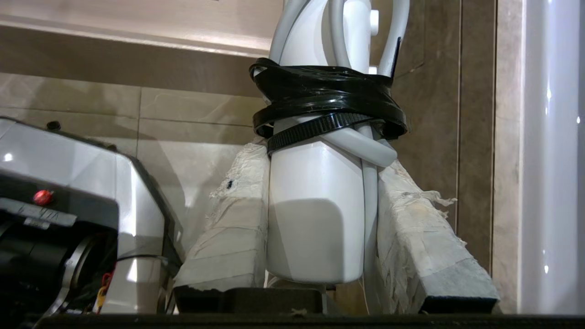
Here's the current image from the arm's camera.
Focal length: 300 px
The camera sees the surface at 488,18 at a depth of 15 in.
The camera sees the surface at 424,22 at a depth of 20 in.
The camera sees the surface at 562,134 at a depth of 15 in.
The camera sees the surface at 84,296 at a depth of 24 in.
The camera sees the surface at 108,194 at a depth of 23 in.
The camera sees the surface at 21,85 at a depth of 29 in.
